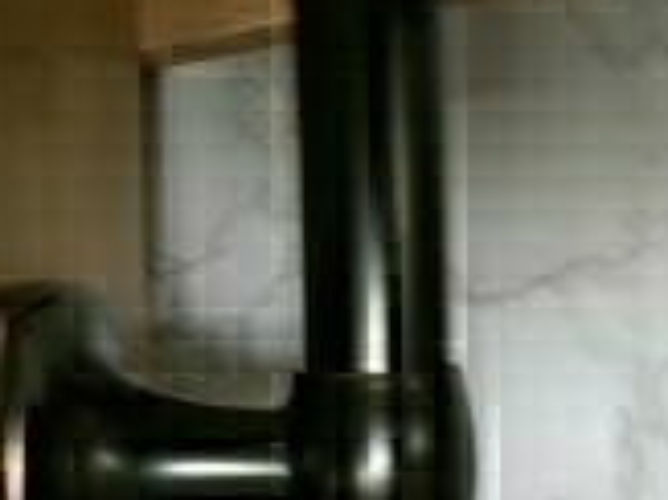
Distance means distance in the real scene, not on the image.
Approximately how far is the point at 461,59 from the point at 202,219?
0.06m

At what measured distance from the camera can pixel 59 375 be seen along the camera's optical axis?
0.585 feet

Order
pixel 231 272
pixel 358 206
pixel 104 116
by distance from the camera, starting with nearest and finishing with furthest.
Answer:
pixel 358 206 → pixel 104 116 → pixel 231 272

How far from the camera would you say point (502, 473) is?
0.846ft

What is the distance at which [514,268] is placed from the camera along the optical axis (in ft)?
0.84

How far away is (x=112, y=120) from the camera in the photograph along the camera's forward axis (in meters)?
0.23

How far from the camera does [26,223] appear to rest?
0.19 meters

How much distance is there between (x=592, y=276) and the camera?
253 mm

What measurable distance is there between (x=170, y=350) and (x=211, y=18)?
69 mm

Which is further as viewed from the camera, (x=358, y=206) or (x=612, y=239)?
(x=612, y=239)

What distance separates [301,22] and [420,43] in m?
0.02

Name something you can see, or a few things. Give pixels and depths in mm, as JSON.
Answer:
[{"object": "dark metal handle bar", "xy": [366, 129], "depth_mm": 179}]

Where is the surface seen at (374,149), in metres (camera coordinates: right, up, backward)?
(0.006, 0.014, -0.179)

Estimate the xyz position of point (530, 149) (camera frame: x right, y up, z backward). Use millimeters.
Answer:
(40, 20, -254)

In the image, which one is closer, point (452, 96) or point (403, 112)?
point (403, 112)

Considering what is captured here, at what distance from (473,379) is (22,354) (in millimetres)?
112

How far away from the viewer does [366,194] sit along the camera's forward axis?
0.586 feet

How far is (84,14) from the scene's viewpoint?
218 mm
